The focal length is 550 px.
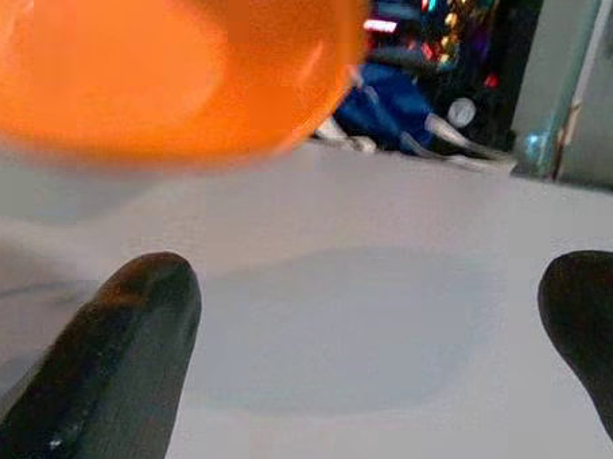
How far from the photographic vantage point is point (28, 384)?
6.4 cm

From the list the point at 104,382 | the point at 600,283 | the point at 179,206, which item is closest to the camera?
the point at 104,382

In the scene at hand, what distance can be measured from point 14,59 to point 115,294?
15.5 centimetres

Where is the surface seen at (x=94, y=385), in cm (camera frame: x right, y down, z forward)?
(-2.4, 1.8, 6.3)

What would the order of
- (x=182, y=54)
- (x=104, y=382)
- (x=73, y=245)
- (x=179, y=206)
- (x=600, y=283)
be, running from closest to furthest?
(x=104, y=382), (x=600, y=283), (x=182, y=54), (x=73, y=245), (x=179, y=206)

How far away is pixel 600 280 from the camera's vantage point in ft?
0.276

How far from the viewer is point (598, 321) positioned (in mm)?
84

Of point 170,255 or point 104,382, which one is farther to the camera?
point 170,255

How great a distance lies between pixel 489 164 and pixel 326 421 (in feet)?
2.236

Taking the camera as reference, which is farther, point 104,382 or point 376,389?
point 376,389

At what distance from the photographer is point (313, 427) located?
222 mm

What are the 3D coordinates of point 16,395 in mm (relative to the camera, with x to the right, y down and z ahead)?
(-33, 19, 63)

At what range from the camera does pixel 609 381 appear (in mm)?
84

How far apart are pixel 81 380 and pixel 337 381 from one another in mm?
201

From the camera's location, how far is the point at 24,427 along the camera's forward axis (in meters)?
0.058

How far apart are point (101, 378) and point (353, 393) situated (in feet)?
0.641

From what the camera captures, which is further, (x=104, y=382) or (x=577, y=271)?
(x=577, y=271)

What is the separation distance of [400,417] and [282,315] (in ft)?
0.316

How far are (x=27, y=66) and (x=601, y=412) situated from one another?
0.204m

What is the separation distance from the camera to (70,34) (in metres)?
0.210

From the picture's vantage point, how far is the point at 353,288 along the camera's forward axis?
34.4 centimetres

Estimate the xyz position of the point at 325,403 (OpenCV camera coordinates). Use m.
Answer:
(0.008, 0.076, 0.237)

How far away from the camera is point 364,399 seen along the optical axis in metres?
0.242
